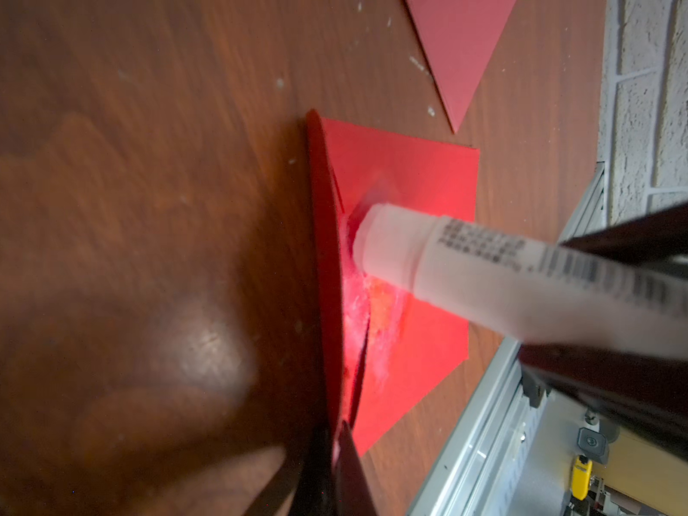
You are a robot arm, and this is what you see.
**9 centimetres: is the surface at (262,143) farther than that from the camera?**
No

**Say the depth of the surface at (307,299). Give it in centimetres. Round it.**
8

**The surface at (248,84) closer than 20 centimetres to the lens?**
Yes

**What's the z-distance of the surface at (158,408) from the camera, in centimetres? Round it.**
6

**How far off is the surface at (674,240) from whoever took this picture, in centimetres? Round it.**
7

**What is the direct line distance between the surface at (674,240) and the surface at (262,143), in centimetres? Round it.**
10

